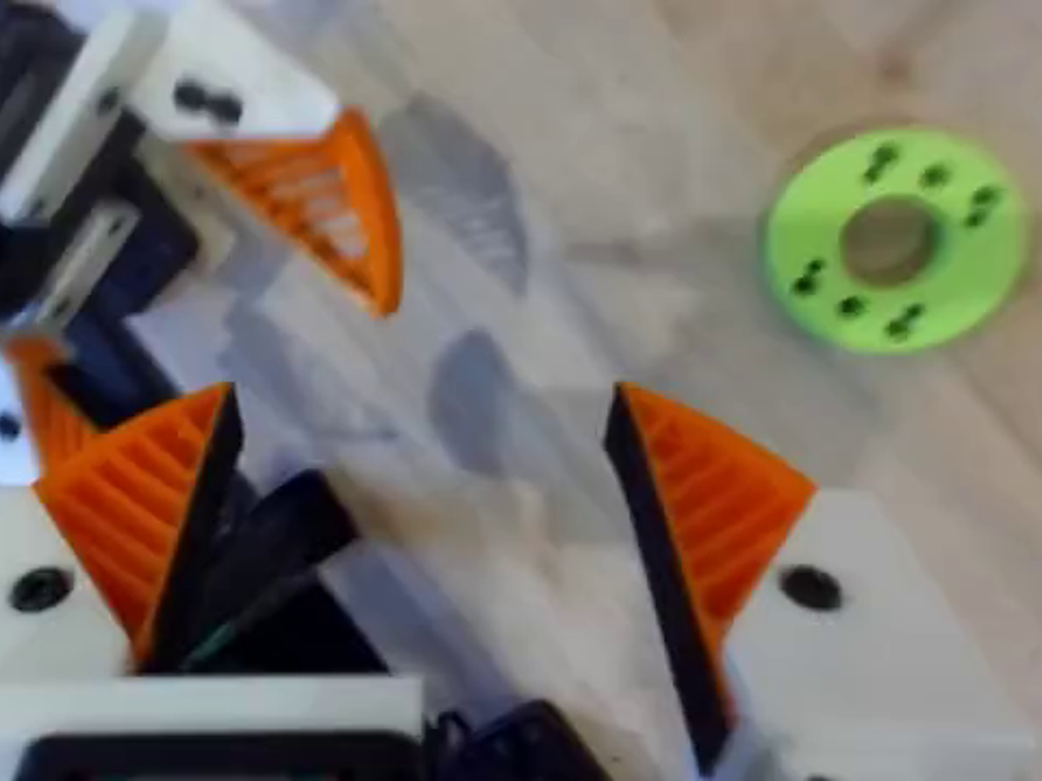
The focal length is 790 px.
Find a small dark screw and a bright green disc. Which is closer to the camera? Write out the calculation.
Small dark screw: at (806, 589), depth ≈ 12.1 cm
Bright green disc: at (888, 165), depth ≈ 30.5 cm
Depths: 12.1 < 30.5
Closer: small dark screw
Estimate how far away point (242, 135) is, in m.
0.220
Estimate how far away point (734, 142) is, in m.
0.338
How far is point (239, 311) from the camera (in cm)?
42.8
